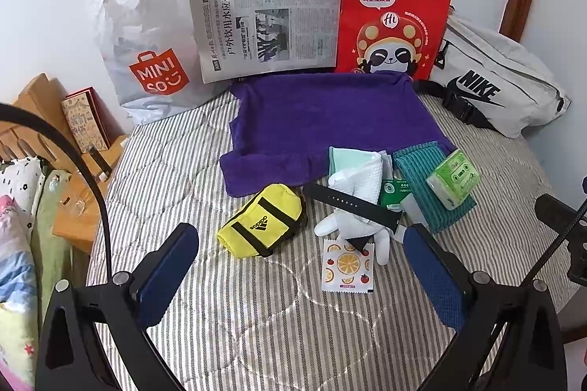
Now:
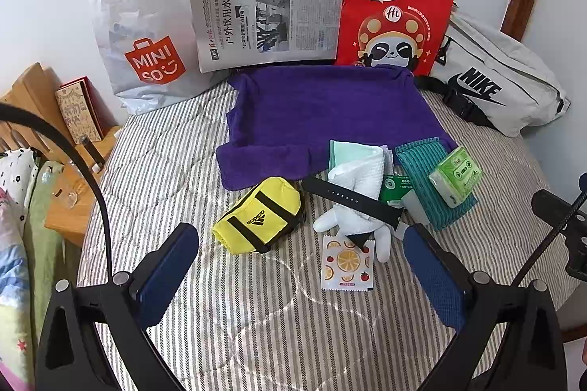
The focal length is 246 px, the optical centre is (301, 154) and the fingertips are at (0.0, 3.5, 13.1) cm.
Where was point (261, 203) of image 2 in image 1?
[264, 209]
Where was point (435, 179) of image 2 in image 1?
[432, 183]
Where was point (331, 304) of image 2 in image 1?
[332, 306]
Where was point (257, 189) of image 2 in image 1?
[259, 195]
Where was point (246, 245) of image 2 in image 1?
[250, 250]
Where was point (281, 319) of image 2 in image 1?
[283, 320]
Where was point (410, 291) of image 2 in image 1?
[410, 293]
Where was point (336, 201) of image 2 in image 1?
[336, 206]
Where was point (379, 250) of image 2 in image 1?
[378, 253]
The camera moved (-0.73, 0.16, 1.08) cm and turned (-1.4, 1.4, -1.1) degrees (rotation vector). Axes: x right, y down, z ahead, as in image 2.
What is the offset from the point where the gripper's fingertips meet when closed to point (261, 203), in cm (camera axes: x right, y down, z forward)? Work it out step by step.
Match in image 1: (264, 209)
Lens distortion: small
Corrected for the turn = (264, 209) rotated by (1.4, -1.4, 1.1) degrees = (257, 202)
Parallax in x = 257 − 261 = -4 px, too small to triangulate
Depth ≈ 29.3 cm
Right of the camera ≈ -4.9 cm
Down from the camera ≈ 6.0 cm
From the fingertips = (right, down, depth) − fingertips = (-4.9, 6.0, 29.3) − (0.0, 3.5, 13.1) = (-4.9, 2.5, 16.2) cm
Would the fingertips close on that exact spot? no
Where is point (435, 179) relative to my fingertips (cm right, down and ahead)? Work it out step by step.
Match in image 1: (432, 183)
Lens distortion: too large to triangulate
Depth ≈ 26.0 cm
Right of the camera ≈ 15.8 cm
Down from the camera ≈ 2.9 cm
From the fingertips = (right, down, depth) − fingertips = (15.8, 2.9, 26.0) − (0.0, 3.5, 13.1) = (15.8, -0.6, 12.9) cm
Would the fingertips close on that exact spot? no
